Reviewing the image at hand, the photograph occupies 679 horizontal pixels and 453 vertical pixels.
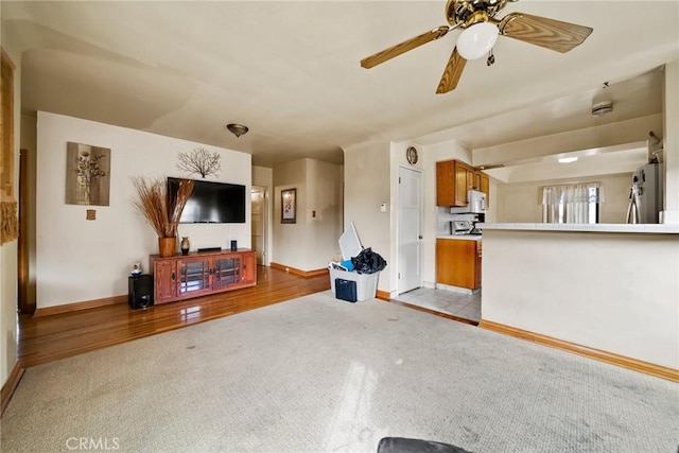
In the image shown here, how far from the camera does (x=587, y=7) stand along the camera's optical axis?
150 cm

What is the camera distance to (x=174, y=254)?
3.59 meters

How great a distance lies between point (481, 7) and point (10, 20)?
2698 mm

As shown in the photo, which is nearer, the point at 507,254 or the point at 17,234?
the point at 17,234

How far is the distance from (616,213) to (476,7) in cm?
571

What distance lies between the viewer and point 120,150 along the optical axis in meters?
3.42

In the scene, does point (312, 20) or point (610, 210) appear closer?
point (312, 20)

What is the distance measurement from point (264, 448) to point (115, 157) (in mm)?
3874

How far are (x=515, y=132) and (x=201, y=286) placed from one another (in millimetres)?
4932

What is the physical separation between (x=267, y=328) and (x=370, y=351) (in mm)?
1085

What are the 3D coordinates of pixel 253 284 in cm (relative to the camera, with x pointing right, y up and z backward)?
(-142, -96, -426)

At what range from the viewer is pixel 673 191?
190 centimetres

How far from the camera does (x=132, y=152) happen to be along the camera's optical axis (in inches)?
138

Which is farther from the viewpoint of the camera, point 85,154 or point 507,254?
point 85,154

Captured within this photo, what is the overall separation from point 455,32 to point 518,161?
3.20 m

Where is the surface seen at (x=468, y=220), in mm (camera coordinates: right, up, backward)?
(2374, 117, -4781)

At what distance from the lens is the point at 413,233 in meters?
4.23

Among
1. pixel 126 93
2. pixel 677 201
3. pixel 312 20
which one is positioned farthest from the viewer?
pixel 126 93

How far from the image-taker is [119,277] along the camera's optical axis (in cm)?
344

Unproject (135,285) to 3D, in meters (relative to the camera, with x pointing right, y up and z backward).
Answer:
(-2.47, -0.72, -3.15)

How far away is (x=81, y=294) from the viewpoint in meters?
3.19

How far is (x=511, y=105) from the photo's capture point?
8.80ft

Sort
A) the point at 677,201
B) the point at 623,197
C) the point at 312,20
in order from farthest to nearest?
the point at 623,197 → the point at 677,201 → the point at 312,20
